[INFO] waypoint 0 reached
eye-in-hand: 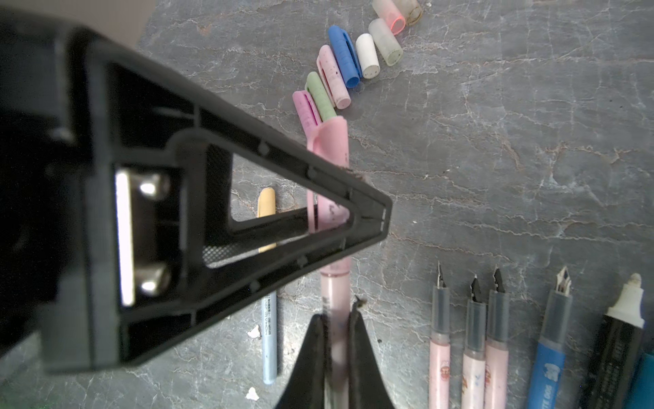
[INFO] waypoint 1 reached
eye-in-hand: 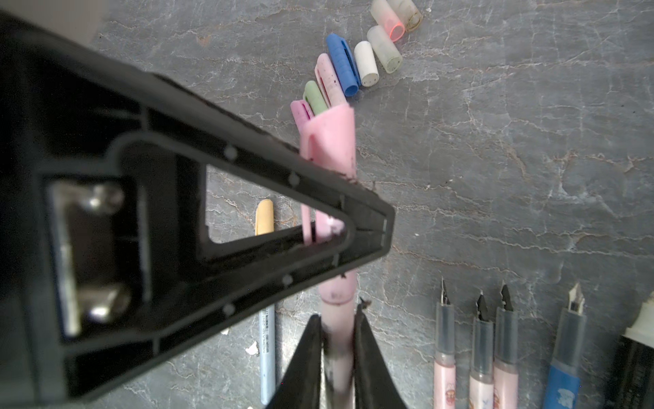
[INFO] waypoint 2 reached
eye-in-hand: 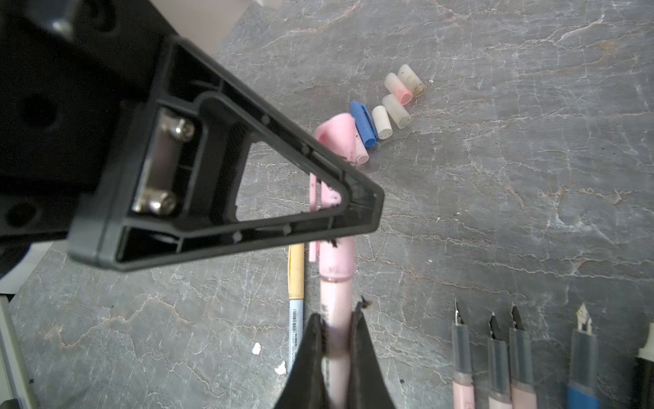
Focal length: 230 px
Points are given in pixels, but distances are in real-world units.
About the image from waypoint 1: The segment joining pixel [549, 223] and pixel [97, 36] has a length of 0.580m.
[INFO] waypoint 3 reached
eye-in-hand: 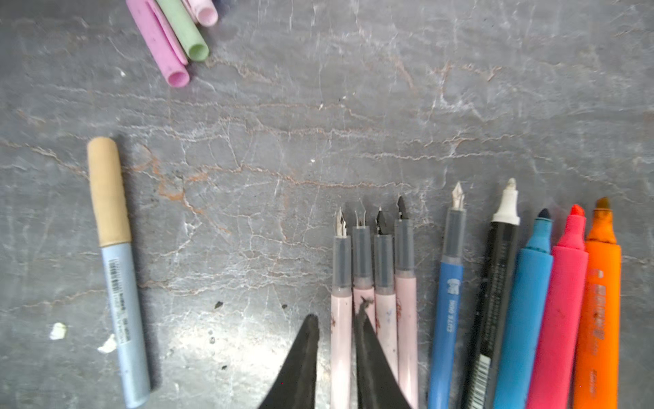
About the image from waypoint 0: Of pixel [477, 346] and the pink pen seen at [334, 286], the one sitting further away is pixel [477, 346].
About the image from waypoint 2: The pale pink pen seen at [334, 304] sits 0.087m from the camera.
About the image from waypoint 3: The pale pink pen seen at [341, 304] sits 0.126m from the camera.
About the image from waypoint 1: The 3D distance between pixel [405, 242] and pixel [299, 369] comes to 0.118m.
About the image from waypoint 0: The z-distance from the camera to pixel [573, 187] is 0.154m.
